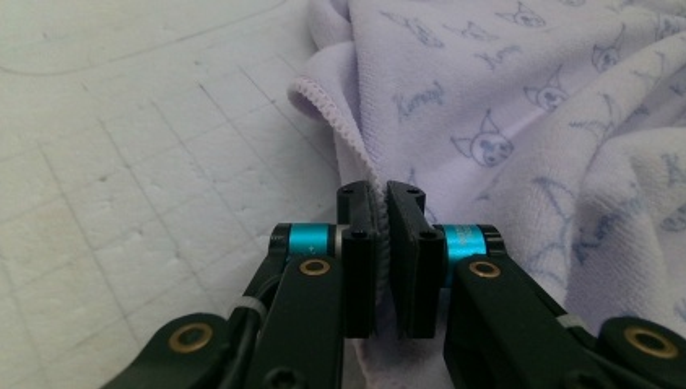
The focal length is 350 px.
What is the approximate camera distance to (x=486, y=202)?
0.376ft

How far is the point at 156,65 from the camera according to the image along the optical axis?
15.0cm

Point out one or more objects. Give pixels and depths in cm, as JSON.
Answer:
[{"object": "towel", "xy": [488, 106], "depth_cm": 15.0}]

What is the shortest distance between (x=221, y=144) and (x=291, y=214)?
40 mm

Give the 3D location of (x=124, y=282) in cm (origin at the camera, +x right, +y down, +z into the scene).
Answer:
(-6.3, 2.5, 10.1)

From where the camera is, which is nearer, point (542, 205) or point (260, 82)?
point (542, 205)

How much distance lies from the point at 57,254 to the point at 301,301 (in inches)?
3.44

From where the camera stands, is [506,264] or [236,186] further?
[236,186]

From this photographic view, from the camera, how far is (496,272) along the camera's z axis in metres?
0.070

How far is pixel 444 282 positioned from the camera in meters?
0.079

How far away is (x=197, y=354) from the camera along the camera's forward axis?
0.052m

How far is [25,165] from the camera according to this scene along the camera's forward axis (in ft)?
0.383

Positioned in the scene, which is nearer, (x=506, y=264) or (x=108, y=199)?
(x=506, y=264)

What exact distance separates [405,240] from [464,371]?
2.9 centimetres

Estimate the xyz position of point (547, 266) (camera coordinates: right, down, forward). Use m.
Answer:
(0.053, 0.019, 0.091)

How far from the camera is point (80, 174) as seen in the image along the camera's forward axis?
4.62 inches

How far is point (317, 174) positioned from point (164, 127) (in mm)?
61

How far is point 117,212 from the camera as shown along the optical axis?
0.368ft
